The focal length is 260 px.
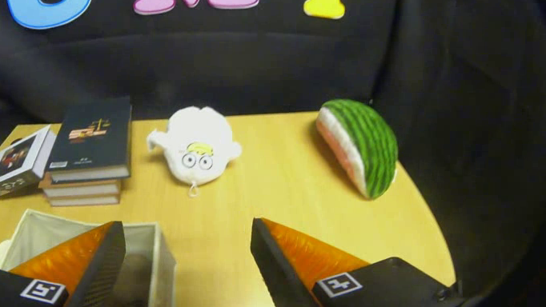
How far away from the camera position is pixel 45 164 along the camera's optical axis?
37.8 centimetres

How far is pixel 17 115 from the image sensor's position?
0.560m

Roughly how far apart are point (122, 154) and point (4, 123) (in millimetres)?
663

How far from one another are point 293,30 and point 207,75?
316 millimetres

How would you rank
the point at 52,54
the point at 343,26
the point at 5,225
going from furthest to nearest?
the point at 343,26 → the point at 52,54 → the point at 5,225

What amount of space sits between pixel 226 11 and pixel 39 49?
571 millimetres

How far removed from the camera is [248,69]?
0.773 meters

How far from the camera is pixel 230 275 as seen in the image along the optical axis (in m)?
0.392

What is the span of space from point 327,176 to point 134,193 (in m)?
0.429

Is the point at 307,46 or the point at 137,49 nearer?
the point at 137,49

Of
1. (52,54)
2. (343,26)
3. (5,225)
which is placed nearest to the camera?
(5,225)

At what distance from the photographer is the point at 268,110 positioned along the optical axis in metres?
0.904

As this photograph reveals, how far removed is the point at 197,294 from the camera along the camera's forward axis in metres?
0.351

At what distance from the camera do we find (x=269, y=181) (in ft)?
1.898

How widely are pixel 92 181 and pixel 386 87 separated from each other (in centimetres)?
109.5

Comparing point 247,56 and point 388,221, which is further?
point 247,56

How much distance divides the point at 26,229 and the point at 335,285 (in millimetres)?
351

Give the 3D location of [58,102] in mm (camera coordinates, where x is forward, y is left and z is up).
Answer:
(597, 654, 170)

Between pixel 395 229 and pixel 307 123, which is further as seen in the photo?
pixel 307 123

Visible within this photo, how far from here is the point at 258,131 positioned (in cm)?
72.4

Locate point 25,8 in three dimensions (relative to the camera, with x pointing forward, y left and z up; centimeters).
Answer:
(35.6, 63.4, 45.1)

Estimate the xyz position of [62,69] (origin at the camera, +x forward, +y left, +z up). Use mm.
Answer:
(539, 595, 273)

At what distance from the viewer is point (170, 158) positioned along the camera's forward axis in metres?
0.495
